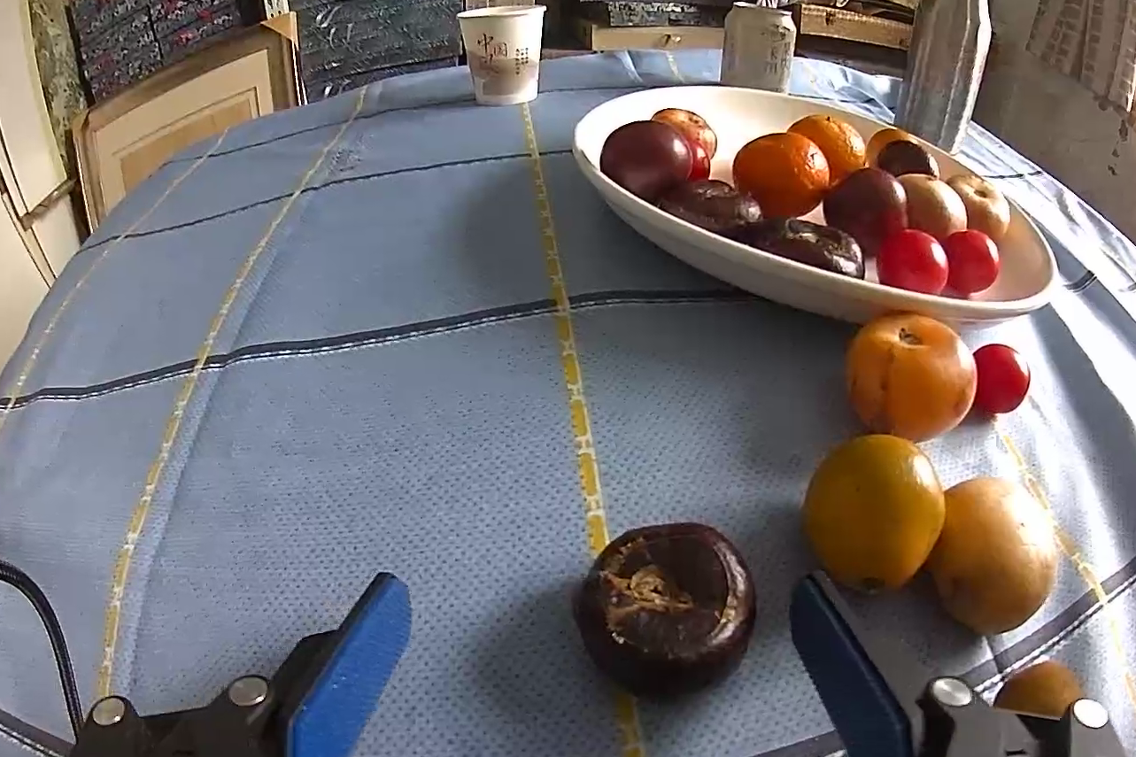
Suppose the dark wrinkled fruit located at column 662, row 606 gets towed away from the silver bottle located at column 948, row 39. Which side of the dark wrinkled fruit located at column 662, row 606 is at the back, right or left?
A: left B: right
B

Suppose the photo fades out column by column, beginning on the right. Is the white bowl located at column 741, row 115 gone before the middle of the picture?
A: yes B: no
A

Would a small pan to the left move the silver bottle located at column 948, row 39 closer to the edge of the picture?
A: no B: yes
B

